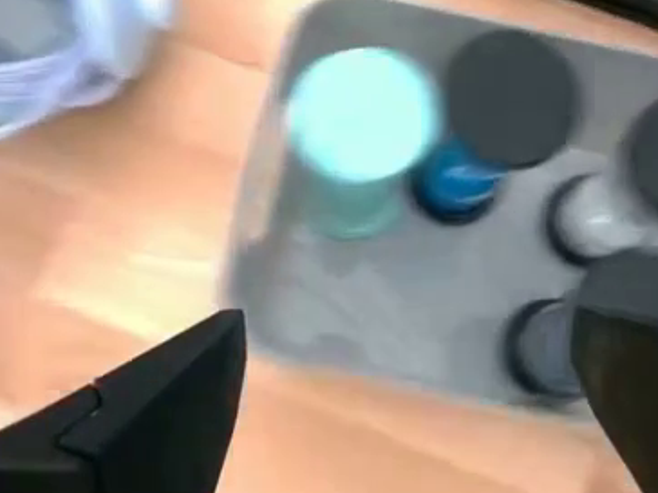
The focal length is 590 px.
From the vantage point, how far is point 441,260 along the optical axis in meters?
0.27

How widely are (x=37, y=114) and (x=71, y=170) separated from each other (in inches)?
1.36

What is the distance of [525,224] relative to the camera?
27.5cm

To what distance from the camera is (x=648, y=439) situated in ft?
0.27

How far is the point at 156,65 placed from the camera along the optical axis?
297 millimetres

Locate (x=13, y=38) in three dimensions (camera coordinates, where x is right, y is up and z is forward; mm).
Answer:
(-121, 80, 230)

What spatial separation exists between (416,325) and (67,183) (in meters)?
0.18

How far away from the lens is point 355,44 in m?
0.22

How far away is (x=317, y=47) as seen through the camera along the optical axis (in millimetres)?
218

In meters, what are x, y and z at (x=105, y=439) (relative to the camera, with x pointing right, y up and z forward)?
(-0.023, -0.020, 0.063)

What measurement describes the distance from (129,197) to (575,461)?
0.778 ft

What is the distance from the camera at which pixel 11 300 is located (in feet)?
0.90

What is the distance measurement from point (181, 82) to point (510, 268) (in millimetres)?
184

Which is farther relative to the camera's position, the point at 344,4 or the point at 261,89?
the point at 261,89

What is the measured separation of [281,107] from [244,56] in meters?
0.10

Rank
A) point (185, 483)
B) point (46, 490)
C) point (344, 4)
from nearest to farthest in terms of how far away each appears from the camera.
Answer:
point (46, 490), point (185, 483), point (344, 4)

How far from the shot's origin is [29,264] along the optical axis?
27.7 centimetres

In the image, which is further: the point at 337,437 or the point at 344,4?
the point at 337,437

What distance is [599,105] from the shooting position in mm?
245

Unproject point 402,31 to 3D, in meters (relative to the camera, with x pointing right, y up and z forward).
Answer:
(0.028, 0.081, 0.219)

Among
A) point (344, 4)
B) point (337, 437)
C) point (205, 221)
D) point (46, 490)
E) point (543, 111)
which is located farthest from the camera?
point (205, 221)

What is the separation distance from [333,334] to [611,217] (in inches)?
5.12
